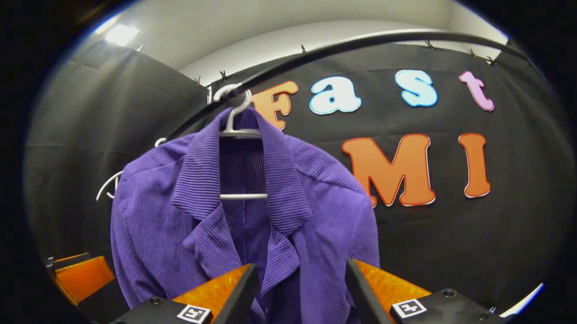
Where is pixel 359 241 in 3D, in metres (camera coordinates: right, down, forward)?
(0.092, 0.116, 0.211)

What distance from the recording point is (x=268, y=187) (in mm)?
243

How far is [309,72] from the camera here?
0.925m

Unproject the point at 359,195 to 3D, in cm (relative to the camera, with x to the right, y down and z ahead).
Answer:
(9.8, 5.0, 24.2)

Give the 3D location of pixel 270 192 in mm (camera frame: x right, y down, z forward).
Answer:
(-23, 45, 241)

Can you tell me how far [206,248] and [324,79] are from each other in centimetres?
96.2

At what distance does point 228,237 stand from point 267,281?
87 millimetres

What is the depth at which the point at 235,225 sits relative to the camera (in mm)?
265

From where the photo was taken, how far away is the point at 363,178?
0.720 meters

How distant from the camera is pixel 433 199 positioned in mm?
585

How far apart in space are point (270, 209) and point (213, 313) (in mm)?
178

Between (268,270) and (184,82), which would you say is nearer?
(268,270)

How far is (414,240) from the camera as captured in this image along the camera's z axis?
23.04 inches

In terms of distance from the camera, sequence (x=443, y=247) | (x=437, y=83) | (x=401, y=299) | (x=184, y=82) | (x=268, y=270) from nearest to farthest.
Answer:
(x=401, y=299) < (x=268, y=270) < (x=443, y=247) < (x=437, y=83) < (x=184, y=82)

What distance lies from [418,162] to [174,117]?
1269 millimetres

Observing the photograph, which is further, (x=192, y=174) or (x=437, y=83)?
(x=437, y=83)

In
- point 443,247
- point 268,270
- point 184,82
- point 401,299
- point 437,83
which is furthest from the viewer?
point 184,82

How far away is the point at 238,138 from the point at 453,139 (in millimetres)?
850

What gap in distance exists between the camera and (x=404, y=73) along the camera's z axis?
0.723 meters

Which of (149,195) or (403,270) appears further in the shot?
(403,270)

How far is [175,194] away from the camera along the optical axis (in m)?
0.211

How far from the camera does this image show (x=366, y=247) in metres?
0.210

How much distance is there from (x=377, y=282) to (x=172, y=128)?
3.738 feet
